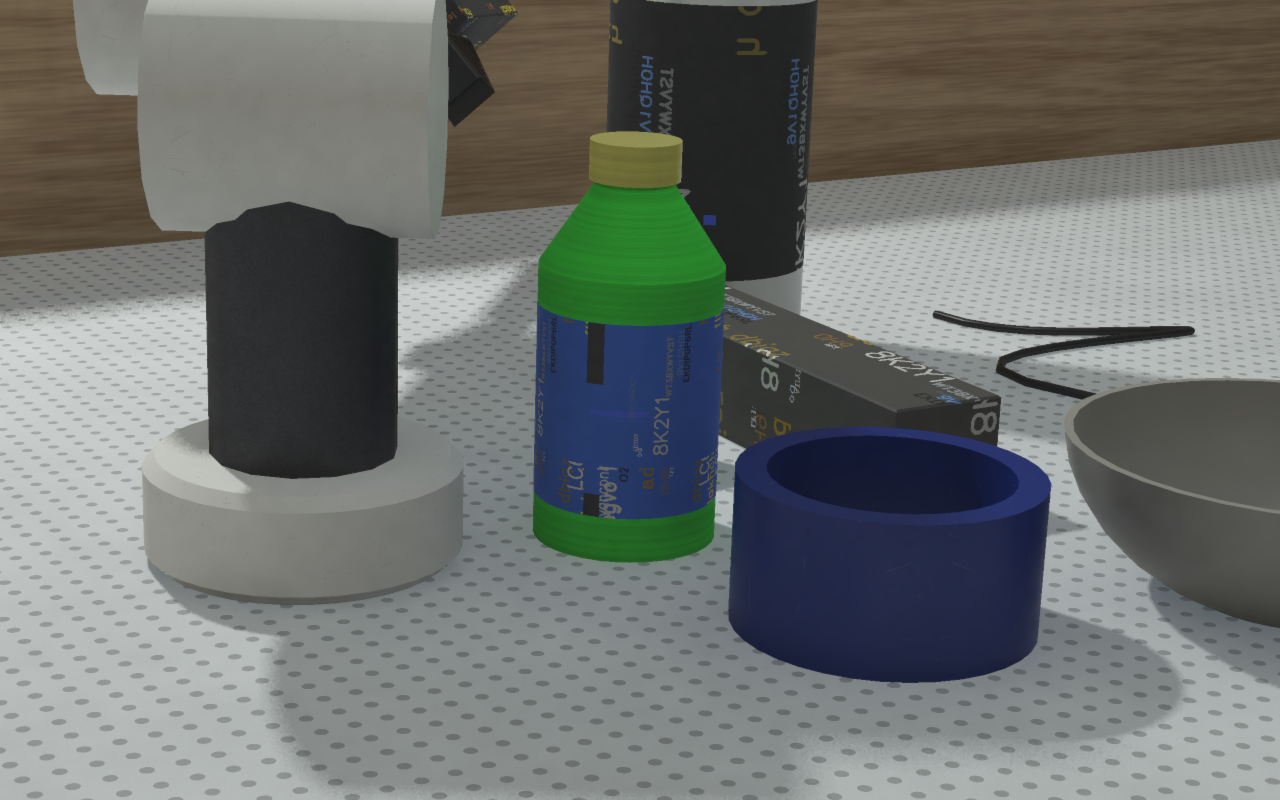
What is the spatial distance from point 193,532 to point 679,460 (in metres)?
0.157

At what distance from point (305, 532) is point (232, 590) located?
1.20 inches

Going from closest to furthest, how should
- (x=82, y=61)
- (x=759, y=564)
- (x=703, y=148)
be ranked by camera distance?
(x=759, y=564) → (x=82, y=61) → (x=703, y=148)

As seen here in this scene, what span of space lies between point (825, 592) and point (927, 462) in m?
0.087

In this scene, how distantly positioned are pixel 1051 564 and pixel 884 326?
0.315 meters

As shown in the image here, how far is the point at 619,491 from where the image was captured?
0.735m

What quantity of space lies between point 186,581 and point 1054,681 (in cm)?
26.5

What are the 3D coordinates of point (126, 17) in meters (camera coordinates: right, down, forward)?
(-0.177, -0.132, 0.782)

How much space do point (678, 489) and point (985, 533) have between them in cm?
12.7

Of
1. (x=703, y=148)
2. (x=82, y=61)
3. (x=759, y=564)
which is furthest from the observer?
(x=703, y=148)

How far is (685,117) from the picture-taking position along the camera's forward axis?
3.077ft

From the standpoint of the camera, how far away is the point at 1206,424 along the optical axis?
789 millimetres

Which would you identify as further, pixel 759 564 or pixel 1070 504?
pixel 1070 504

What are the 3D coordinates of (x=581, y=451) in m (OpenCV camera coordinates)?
(-0.019, 0.017, 0.735)

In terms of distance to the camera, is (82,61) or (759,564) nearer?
(759,564)

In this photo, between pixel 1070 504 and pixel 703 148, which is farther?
pixel 703 148

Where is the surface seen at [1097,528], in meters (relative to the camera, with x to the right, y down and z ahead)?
(0.159, 0.045, 0.790)

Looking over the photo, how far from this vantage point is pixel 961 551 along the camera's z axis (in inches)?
25.41

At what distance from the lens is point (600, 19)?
4.216 ft

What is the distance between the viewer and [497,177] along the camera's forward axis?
4.182 ft

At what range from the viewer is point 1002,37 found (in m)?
1.450

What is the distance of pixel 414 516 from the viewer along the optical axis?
702mm

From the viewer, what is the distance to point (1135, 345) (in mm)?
1036
